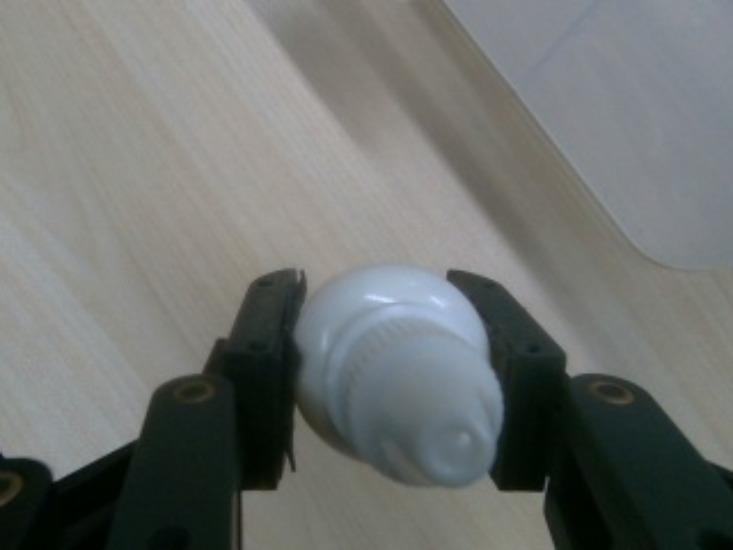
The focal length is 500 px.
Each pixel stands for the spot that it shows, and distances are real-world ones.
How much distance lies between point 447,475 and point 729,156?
7.26 inches

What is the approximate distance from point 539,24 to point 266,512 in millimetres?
195

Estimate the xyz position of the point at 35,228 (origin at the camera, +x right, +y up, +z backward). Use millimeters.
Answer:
(-113, 16, -160)

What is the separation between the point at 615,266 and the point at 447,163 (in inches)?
2.71

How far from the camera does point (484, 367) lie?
0.068 m

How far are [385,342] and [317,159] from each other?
0.115 m

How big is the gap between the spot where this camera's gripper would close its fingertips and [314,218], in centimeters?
6.5

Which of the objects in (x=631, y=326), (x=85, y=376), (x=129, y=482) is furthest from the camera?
(x=631, y=326)

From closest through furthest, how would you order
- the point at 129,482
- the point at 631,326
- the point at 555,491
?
1. the point at 129,482
2. the point at 555,491
3. the point at 631,326

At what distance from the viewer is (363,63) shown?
17.4 centimetres

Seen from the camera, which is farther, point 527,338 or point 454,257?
point 454,257

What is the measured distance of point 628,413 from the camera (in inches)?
2.65

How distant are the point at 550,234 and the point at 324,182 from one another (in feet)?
0.266

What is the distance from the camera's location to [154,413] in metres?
0.063

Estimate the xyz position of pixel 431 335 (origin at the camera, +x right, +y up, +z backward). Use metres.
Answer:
(0.009, -0.008, -0.070)

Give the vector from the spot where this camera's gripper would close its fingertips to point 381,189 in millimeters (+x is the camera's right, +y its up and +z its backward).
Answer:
(6, 36, -61)

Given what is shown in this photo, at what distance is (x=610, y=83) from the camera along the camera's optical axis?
0.602 feet

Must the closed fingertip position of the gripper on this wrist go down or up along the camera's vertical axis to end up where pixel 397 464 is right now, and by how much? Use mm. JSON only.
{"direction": "down", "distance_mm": 18}

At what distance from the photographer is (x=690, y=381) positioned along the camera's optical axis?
183mm

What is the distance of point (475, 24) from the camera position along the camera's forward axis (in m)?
0.179

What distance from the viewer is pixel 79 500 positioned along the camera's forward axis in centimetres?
5.8

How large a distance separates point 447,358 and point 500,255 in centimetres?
11.7

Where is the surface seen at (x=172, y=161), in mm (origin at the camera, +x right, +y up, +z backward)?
(-67, 39, -166)

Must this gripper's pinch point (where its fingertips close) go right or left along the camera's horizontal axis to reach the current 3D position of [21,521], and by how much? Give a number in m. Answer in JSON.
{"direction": "left", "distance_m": 0.034}

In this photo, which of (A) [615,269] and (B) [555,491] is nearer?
(B) [555,491]

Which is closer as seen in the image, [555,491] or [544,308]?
[555,491]

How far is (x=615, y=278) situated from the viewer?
18.1cm
